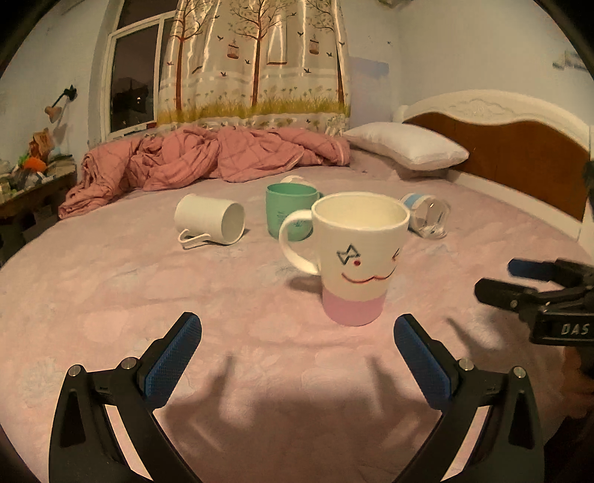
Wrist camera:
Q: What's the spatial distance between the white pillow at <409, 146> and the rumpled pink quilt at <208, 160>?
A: 34.9 inches
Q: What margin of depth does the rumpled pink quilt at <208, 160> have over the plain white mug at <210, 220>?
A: 23.6 inches
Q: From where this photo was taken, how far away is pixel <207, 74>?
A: 37.8 inches
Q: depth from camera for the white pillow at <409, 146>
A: 31.4 inches
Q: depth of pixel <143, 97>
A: 42.0 inches
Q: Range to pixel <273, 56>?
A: 39.5 inches
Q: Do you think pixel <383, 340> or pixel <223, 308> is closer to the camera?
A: pixel <383, 340>
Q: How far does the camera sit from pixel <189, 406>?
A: 4.6 inches
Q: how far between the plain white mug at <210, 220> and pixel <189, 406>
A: 11.3 inches
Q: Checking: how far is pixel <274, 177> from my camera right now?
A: 37.7 inches
